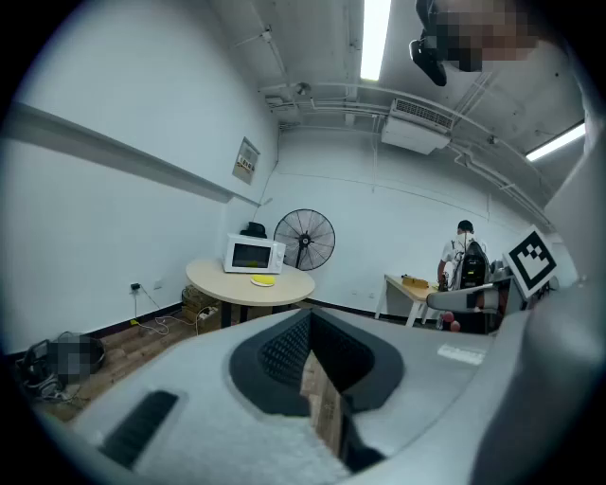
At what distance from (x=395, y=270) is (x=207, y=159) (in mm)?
2891

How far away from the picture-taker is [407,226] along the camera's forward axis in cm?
201.3

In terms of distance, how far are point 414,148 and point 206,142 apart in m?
2.890

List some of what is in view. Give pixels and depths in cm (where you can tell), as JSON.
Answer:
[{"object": "fan", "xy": [305, 239], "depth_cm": 182.5}, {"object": "person", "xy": [464, 260]}, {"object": "corn cob", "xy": [264, 279], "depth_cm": 89.3}]

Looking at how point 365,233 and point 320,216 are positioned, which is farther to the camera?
point 365,233

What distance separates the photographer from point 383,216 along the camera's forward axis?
208.7 centimetres

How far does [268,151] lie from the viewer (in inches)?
85.77

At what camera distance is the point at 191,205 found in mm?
1289

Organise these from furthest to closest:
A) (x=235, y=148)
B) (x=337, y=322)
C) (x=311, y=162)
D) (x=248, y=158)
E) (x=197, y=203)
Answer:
1. (x=311, y=162)
2. (x=248, y=158)
3. (x=235, y=148)
4. (x=197, y=203)
5. (x=337, y=322)

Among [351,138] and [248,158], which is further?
[351,138]

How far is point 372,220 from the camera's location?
2.119 meters

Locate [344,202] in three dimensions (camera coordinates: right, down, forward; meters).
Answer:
(0.596, -0.604, 2.203)

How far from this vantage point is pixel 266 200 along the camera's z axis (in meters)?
2.434

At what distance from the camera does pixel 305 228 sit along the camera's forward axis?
1.799 meters

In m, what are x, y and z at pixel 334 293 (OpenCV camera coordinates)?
(0.453, 0.863, 2.217)

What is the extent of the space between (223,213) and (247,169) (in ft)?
2.384

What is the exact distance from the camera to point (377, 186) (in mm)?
2109

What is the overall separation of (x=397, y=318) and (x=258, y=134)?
3.662 m
